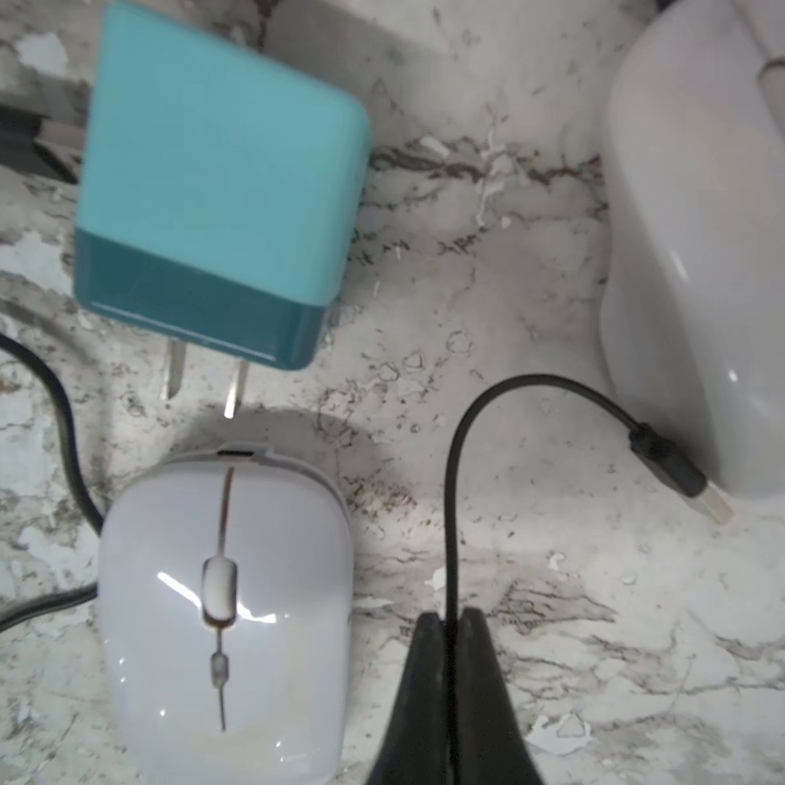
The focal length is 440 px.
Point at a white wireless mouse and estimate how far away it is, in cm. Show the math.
Position in the image: (227, 541)
Endpoints: (99, 615), (349, 615)
Size in the image = 349 − 99 = 250 px
Physical size ≈ 5.5 cm
Depth = focal length × physical size ÷ size in the image = 440 × 5.5 ÷ 250 = 9.7 cm
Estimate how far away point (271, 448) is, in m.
0.108
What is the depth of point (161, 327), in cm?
7.5
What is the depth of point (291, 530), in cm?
9.8
